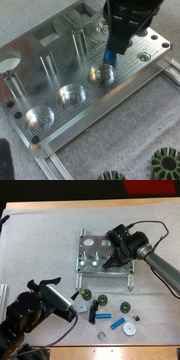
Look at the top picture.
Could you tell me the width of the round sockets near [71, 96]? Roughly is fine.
0.04 meters
